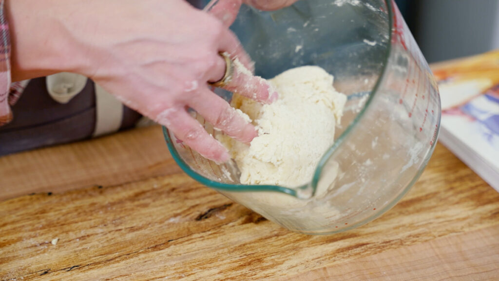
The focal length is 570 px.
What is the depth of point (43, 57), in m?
0.45
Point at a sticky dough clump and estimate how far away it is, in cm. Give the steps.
Pixel: (288, 129)
Edges: (248, 184), (328, 74)
Size in pixels = sqrt((328 - 248)**2 + (184 - 74)**2) = 136 px
Real size ~ 12.5 cm
Depth = focal length * real size / size in pixels = 570 * 12.5 / 136 = 52.4 cm
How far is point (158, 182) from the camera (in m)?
0.61
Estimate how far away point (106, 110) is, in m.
0.70
